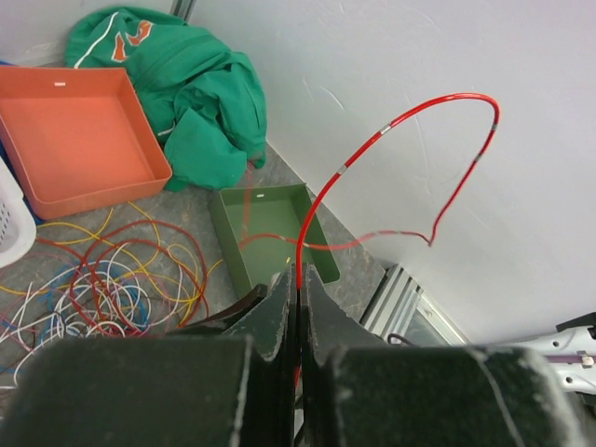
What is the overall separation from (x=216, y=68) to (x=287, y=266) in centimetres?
36.1

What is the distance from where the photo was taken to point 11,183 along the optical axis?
0.38m

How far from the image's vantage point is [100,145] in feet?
1.87

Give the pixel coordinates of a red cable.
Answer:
(447, 98)

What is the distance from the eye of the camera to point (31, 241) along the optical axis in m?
0.37

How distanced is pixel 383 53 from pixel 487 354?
663mm

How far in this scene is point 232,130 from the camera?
62.2 cm

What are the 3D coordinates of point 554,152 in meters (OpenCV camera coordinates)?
(0.392, -0.113, 0.562)

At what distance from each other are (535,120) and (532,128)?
0.040ft

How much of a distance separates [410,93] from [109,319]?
0.58m

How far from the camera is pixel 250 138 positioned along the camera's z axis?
0.66 meters

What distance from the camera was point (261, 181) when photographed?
28.86 inches

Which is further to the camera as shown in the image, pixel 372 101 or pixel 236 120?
pixel 372 101

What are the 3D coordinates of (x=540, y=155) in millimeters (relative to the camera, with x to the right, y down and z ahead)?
(378, -110, 576)

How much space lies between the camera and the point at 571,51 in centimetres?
48.8

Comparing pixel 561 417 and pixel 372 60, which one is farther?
pixel 372 60

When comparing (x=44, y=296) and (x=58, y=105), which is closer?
(x=44, y=296)

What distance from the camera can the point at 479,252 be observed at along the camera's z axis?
72.8 centimetres
